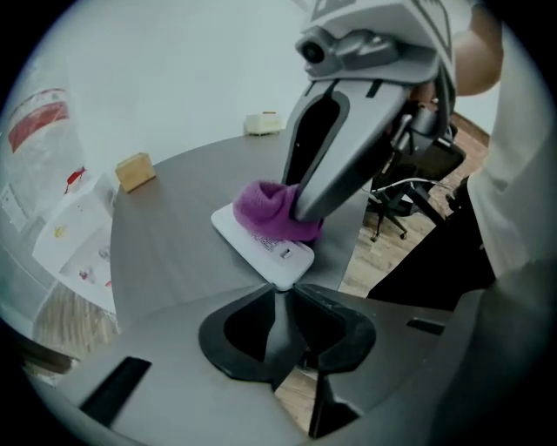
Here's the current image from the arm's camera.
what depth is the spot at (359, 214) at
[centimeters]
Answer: around 17.8 cm
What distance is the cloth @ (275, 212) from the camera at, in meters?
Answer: around 0.097 m
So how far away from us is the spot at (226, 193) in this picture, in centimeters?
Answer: around 22.1 cm
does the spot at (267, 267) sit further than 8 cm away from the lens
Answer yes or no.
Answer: yes
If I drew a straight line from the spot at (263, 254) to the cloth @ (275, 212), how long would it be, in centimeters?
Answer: around 4.4 cm
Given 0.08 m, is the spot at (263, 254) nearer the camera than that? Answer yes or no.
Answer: no
